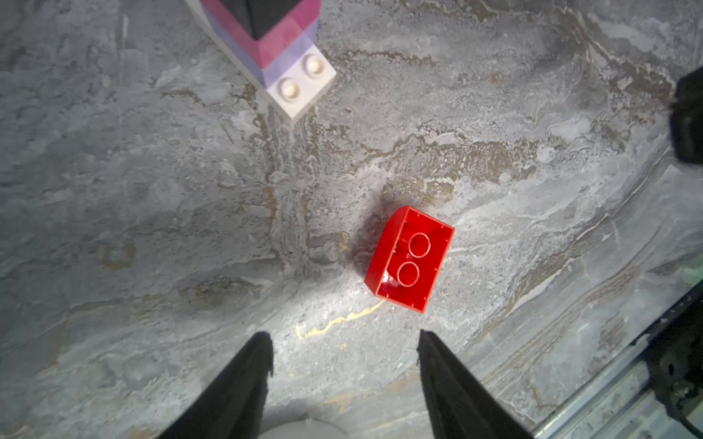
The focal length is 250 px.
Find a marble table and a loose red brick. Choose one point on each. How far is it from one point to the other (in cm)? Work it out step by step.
Marble table: pixel (151, 228), depth ≈ 12.2 cm
Loose red brick: pixel (409, 259), depth ≈ 13.5 cm
Difference across the image ≈ 13.3 cm
Depth difference = 13.5 - 12.2 = 1.3 cm
Total distance = sqrt(difference across the image^2 + depth difference^2) = sqrt(13.3^2 + 1.3^2) = 13.4 cm
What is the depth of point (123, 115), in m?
0.12
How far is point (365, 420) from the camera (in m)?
0.16
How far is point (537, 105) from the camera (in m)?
0.17
